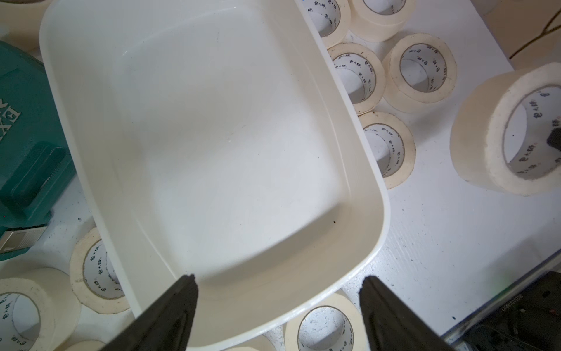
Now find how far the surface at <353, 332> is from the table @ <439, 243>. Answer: They're about 0.199 meters apart.
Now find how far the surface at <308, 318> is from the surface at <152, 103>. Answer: They're about 0.407 meters apart.
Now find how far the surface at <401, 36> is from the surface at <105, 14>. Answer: They're about 0.475 meters apart.
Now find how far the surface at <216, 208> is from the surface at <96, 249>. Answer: They're about 0.169 meters apart.
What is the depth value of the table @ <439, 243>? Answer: Roughly 0.327 meters.
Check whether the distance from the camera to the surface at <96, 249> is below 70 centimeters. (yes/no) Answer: yes
